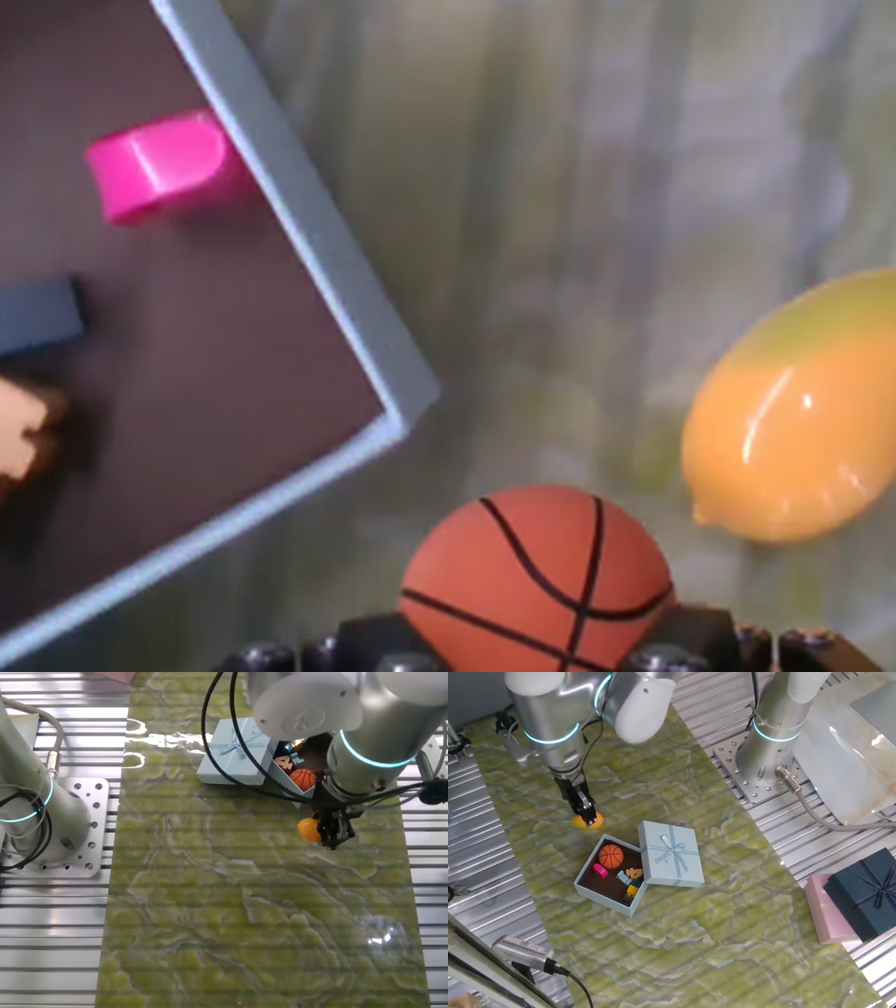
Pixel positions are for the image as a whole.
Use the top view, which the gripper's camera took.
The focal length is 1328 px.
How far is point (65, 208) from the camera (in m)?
0.32
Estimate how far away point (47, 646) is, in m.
0.33
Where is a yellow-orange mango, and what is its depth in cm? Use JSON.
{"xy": [823, 408], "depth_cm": 29.4}
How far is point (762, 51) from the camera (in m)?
0.33
